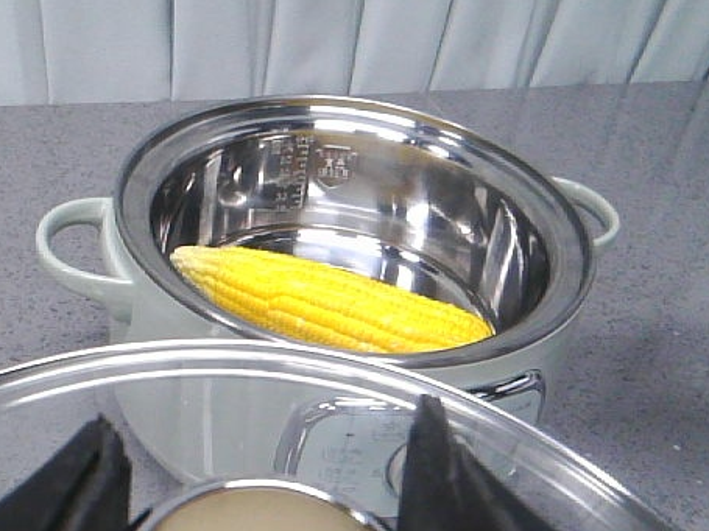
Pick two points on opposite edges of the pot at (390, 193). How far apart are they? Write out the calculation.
Actual size ≈ 22.2 cm
Edges: (114, 194), (588, 288)
Size in pixels = √((588 - 114)² + (288 - 194)²) = 483 px
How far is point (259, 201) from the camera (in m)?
0.463
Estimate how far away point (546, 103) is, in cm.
84.2
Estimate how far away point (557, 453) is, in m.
0.172
